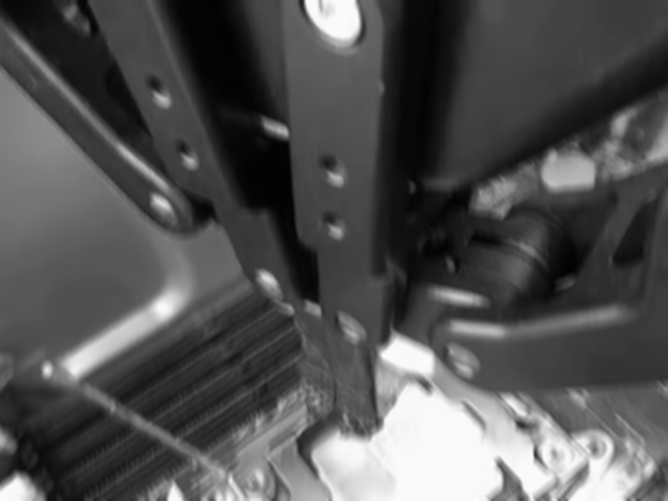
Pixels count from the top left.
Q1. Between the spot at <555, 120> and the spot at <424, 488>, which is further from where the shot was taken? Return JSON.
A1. {"value": "spot at <424, 488>"}

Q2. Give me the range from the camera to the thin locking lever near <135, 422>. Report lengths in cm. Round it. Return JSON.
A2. {"value_cm": 23}

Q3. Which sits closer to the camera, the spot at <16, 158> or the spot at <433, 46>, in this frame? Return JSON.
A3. {"value": "spot at <433, 46>"}

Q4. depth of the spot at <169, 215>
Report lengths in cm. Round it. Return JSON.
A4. {"value_cm": 12}

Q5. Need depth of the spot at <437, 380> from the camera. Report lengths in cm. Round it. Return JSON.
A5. {"value_cm": 22}

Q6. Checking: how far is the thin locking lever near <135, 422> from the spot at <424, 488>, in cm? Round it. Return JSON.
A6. {"value_cm": 9}

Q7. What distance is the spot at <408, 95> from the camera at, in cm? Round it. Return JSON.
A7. {"value_cm": 7}

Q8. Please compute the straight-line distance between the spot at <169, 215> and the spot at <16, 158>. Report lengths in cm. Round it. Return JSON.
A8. {"value_cm": 8}

